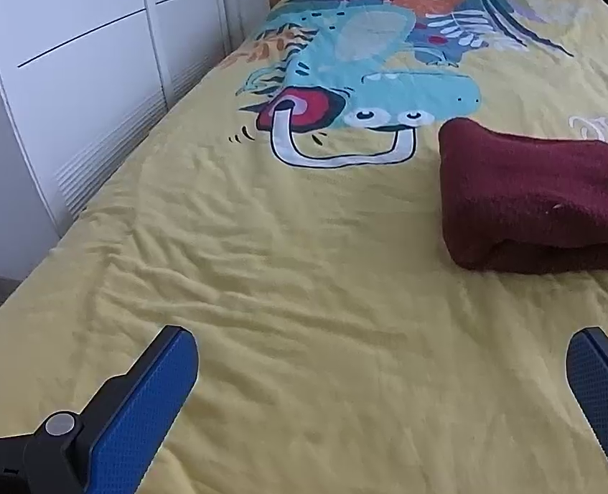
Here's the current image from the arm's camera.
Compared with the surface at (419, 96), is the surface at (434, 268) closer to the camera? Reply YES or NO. YES.
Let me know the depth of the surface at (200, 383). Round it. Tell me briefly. About 40 centimeters.
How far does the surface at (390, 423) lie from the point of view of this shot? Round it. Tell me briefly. About 33 centimeters from the camera.
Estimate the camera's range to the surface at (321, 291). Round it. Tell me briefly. Roughly 45 centimeters.
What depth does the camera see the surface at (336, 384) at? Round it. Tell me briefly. Close to 37 centimeters.
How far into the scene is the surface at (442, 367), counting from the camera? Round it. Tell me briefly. 36 centimeters or so.
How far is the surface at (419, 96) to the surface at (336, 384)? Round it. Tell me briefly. roughly 64 centimeters
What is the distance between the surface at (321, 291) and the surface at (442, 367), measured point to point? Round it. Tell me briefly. Best guess: 15 centimeters.
